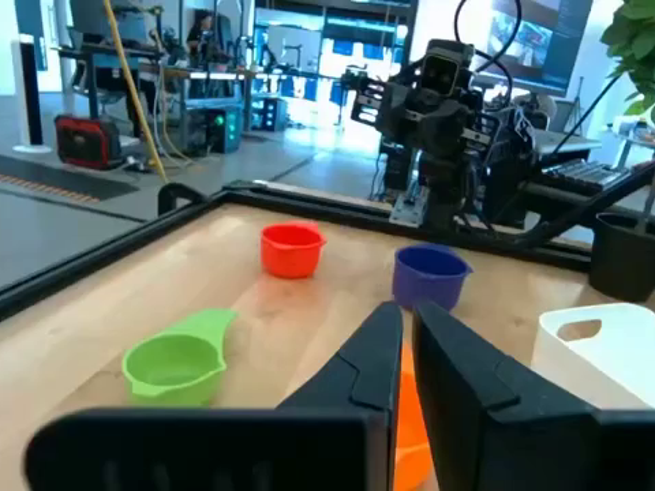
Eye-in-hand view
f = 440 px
<question>Getting the red cup at x=284, y=250 to the green plastic measuring cup at x=175, y=367 means moving it which way on screen, right or left?</question>
<answer>Left.</answer>
<question>In terms of distance from the camera, is the red cup at x=284, y=250 closer or farther than the green plastic measuring cup at x=175, y=367?</question>
<answer>Farther.</answer>
